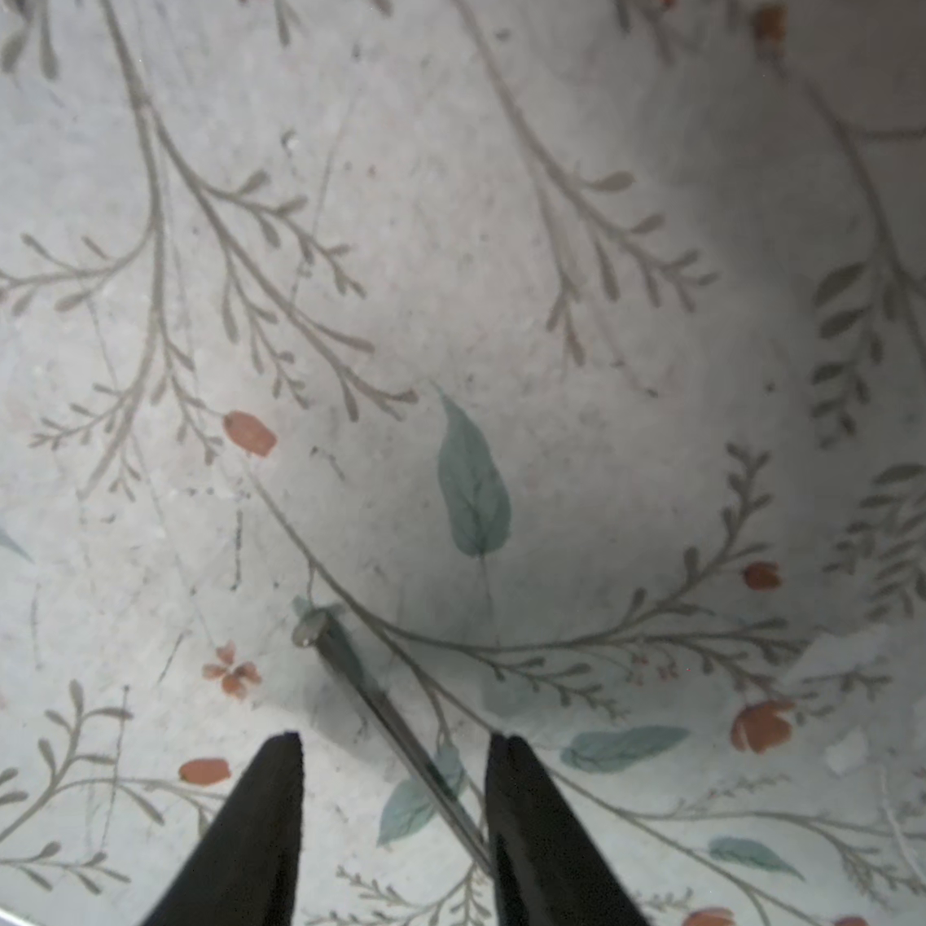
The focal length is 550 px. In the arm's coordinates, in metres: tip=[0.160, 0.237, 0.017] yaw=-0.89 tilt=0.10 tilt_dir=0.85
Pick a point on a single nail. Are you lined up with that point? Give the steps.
Single nail: at (379, 700)
Going straight down, the gripper lands at: (405, 711)
Offset right in the picture ≈ -0.005 m
Offset up in the picture ≈ 0.003 m
Picture right, in the arm's axes = (cos(yaw), sin(yaw)) = (cos(-0.89), sin(-0.89)) = (0.629, -0.777)
Picture up, in the arm's axes = (-sin(yaw), cos(yaw)) = (0.777, 0.629)
Move = offset right × picture right + offset up × picture up = -0.005 × (0.629, -0.777) + 0.003 × (0.777, 0.629) = (-0.001, 0.006) m
Goal = tip + move = (0.160, 0.237) + (-0.001, 0.006) = (0.159, 0.243) m
Distance to move = √((-0.001)² + 0.006²) = 0.006 m
Lined up (within 0.02 m)? 0.006 < 0.02, so yes
